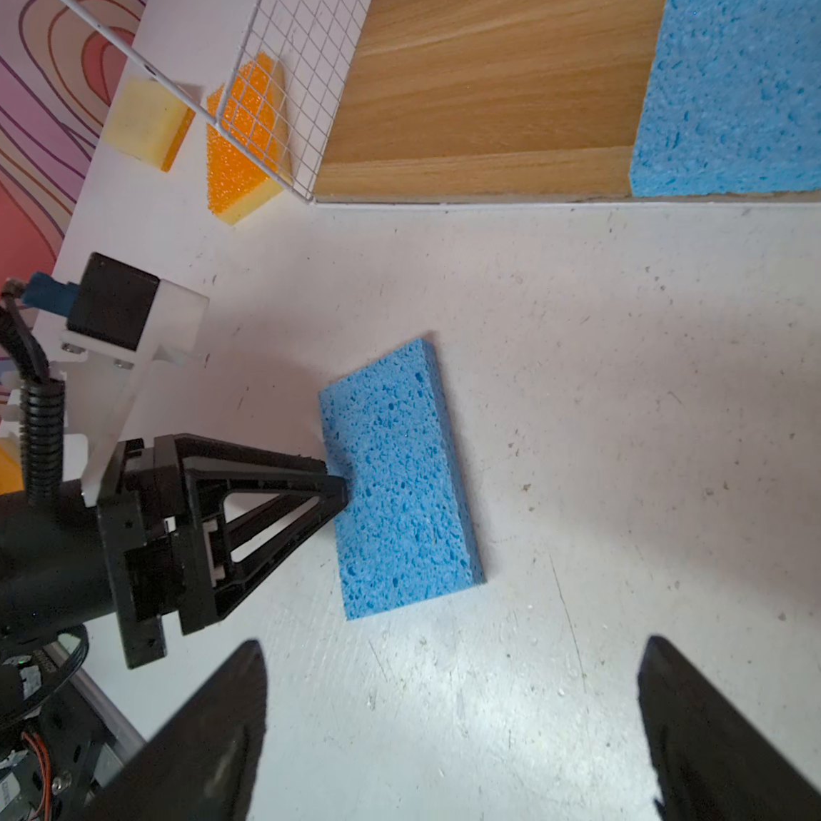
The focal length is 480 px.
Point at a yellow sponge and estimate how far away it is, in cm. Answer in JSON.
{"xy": [151, 120], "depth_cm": 46.1}
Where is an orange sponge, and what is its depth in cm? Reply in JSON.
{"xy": [241, 185], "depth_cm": 35.9}
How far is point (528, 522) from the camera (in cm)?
22.2
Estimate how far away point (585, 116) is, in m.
0.234
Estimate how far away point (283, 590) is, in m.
0.285
